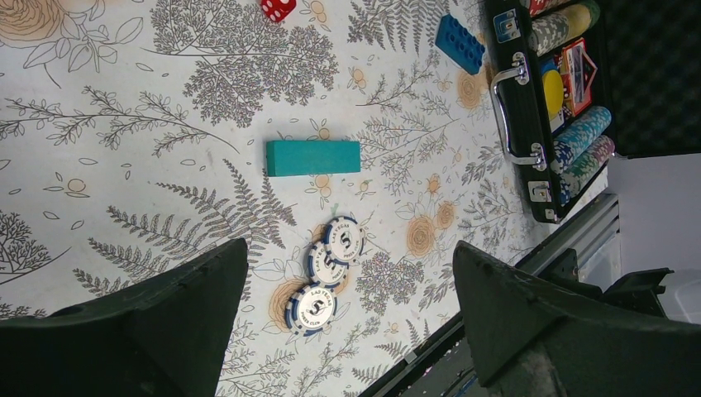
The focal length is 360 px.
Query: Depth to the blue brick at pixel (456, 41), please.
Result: roughly 14.0 inches
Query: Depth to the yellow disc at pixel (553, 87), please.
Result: roughly 16.2 inches
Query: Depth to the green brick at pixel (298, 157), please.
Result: roughly 10.1 inches
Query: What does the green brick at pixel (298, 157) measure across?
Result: roughly 1.0 inches
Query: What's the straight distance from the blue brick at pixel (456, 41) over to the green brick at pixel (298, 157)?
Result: roughly 8.6 inches
